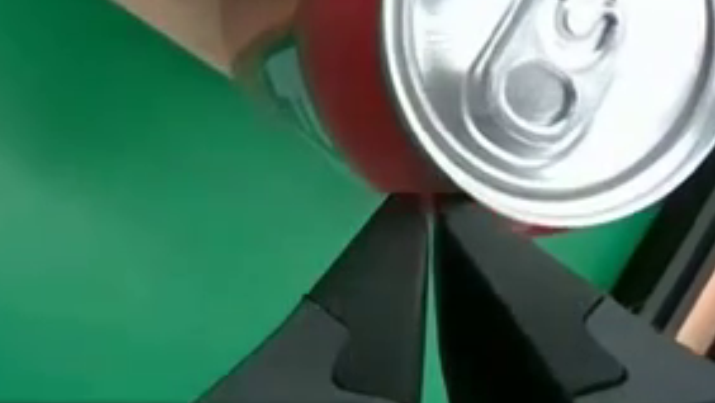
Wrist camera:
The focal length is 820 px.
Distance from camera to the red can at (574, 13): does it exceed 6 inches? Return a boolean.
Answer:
false
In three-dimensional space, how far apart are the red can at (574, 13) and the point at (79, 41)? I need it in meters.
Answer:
Roughly 0.180 meters.
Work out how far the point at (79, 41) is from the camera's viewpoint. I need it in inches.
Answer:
The camera is 9.6 inches from the point at (79, 41).
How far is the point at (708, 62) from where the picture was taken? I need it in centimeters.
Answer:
That's 11.3 centimeters.
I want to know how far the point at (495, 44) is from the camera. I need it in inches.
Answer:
The depth is 4.0 inches.
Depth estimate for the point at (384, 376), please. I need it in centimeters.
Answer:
It's roughly 6.3 centimeters from the lens.
